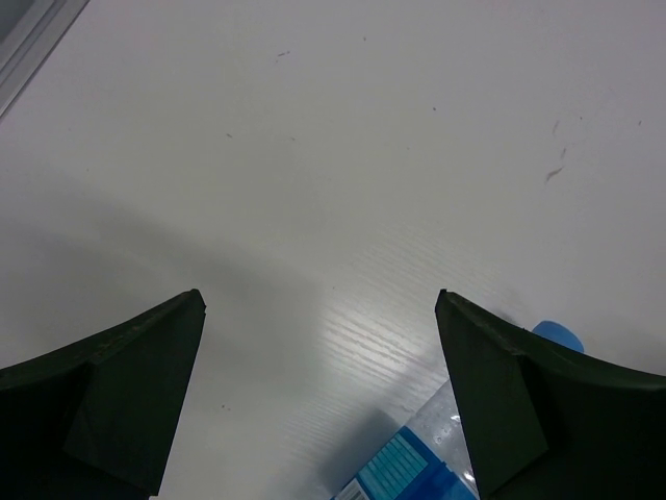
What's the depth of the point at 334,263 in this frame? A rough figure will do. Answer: 28 cm.
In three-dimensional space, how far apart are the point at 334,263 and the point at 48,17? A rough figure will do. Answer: 25 cm.
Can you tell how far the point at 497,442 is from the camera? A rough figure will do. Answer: 10 cm.
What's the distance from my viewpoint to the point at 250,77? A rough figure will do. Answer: 28 cm.
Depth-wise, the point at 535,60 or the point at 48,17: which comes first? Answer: The point at 48,17.
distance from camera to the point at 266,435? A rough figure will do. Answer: 25 cm.
